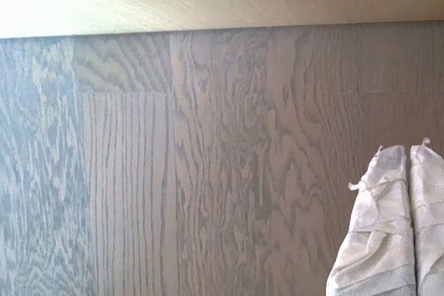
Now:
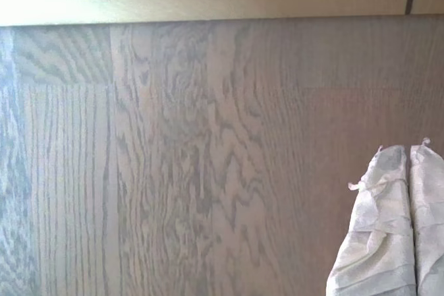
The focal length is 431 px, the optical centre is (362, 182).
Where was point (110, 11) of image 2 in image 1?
[176, 19]
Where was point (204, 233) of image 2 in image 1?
[263, 239]
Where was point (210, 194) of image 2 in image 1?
[269, 201]
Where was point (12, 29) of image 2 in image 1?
[72, 39]
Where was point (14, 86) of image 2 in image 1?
[73, 95]
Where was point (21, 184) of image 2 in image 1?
[79, 192]
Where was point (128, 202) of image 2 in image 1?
[187, 209]
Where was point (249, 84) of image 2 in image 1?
[309, 90]
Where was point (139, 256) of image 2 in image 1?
[197, 263]
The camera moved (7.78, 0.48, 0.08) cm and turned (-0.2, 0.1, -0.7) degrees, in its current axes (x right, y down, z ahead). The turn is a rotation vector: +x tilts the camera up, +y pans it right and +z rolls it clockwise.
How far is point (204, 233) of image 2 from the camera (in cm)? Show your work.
In image 1: (263, 239)
Lens distortion: small
Corrected for the turn = (263, 239) rotated by (0.2, -0.1, 0.7) degrees = (262, 236)
Parallax in x = 262 - 204 = 58 px
Pixels from centre = 262 - 362 = -100 px
Depth = (focal length · move right - pixels from centre · move ahead) / parallax = (431 · 7.78 - (-100) · 0.08) / 58 = (3353.18 - (-8)) / 58 = 3361.18 / 58 = 58.0 cm
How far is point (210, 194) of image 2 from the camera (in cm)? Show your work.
In image 1: (269, 201)
Lens distortion: small
Corrected for the turn = (269, 201) rotated by (0.2, -0.1, 0.7) degrees = (268, 198)
Parallax in x = 268 - 210 = 58 px
Pixels from centre = 268 - 362 = -94 px
Depth = (focal length · move right - pixels from centre · move ahead) / parallax = (431 · 7.78 - (-94) · 0.08) / 58 = (3353.18 - (-7.52)) / 58 = 3360.7 / 58 = 57.9 cm
